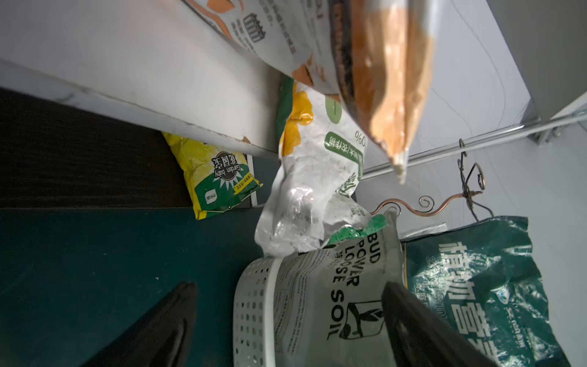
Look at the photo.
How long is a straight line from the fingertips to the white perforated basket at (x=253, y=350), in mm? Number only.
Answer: 166
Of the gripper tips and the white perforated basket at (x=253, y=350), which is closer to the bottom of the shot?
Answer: the white perforated basket at (x=253, y=350)
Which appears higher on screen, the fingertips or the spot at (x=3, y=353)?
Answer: the fingertips
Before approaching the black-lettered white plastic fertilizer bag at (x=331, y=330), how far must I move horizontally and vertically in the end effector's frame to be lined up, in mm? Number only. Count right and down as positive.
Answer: 38, 116
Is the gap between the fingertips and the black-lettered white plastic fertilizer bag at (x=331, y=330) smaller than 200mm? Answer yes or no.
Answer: yes
